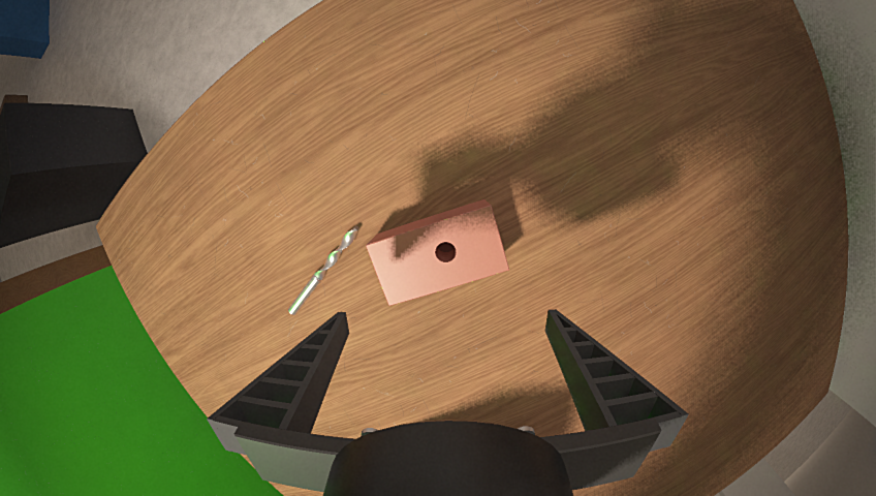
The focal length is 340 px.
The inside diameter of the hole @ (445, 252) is 1.2 cm.
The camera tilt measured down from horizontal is 76°.
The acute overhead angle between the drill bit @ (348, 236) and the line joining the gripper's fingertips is 47°.
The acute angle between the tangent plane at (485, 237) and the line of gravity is 90°.
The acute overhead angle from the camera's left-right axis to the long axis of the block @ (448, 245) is 18°.
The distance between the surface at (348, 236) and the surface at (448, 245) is 6.7 cm.
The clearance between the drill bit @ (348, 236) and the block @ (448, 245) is 1.2 cm.
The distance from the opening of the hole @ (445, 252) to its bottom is 2.4 cm.
